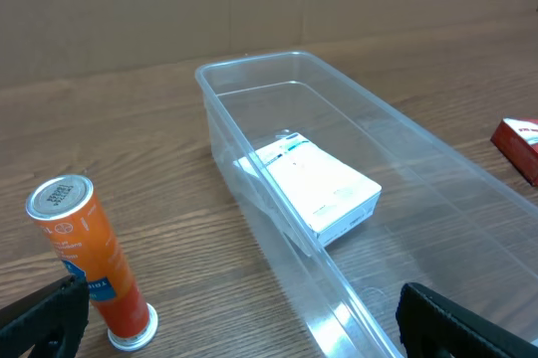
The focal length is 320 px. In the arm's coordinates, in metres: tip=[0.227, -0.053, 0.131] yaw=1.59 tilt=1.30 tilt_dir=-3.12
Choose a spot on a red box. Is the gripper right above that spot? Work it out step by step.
Red box: pixel (532, 149)
Spot straight below the gripper: below the image
Error right in the image ≈ 0.307 m
Error up in the image ≈ 0.230 m
Image right, in the arm's axes = (cos(yaw), sin(yaw)) = (cos(1.59), sin(1.59)) = (-0.019, 1.000)
Image up, in the arm's axes = (-sin(yaw), cos(yaw)) = (-1.000, -0.019)
Move = error right × image right + error up × image up = 0.307 × (-0.019, 1.000) + 0.230 × (-1.000, -0.019) = (-0.236, 0.303) m
Goal = tip + move = (0.227, -0.053) + (-0.236, 0.303) = (-0.009, 0.250) m
Distance to move = √((-0.236)² + 0.303²) = 0.384 m
Lined up (within 0.02 m)? 0.384 ≥ 0.02, so no
